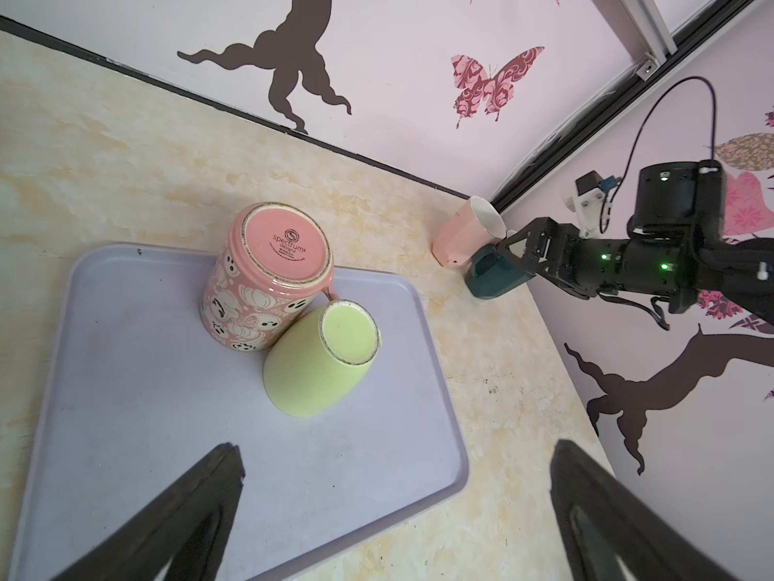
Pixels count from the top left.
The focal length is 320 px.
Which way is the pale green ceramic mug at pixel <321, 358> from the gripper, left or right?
left
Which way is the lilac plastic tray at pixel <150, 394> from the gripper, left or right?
left
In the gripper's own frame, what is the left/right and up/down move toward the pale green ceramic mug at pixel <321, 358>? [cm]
left 5.5 centimetres, down 7.8 centimetres
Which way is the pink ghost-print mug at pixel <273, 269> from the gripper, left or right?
left
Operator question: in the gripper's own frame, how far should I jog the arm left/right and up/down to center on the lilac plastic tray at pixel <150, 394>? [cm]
left 19.0 centimetres, down 10.4 centimetres
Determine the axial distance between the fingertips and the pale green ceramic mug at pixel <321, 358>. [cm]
about 13.8 centimetres
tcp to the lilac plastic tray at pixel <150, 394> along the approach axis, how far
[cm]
about 12.7 centimetres
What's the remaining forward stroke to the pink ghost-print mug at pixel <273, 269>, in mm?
about 156 millimetres
